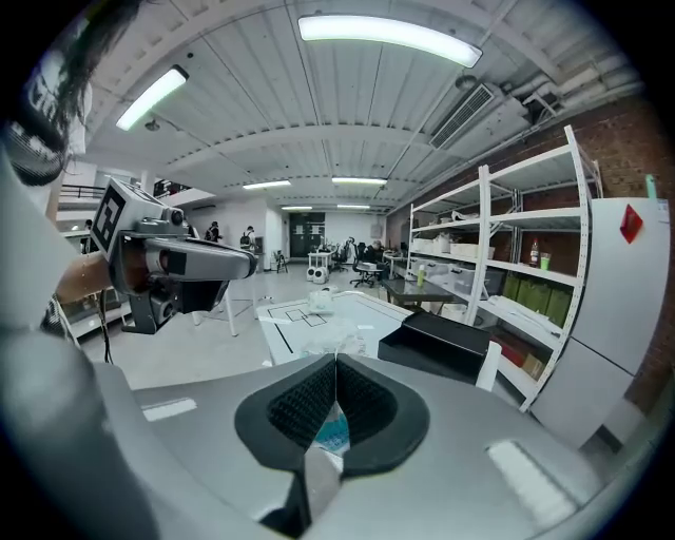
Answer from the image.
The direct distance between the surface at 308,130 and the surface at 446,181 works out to 3.00m.
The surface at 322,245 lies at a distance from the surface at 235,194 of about 3.73m.
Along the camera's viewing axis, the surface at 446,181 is 2.83m out.
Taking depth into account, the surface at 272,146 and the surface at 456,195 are 3.26m apart.
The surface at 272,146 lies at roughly 2.45m from the camera.
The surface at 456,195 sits 1.83m from the camera.
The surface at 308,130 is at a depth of 1.98m.
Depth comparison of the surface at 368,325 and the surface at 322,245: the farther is the surface at 322,245.
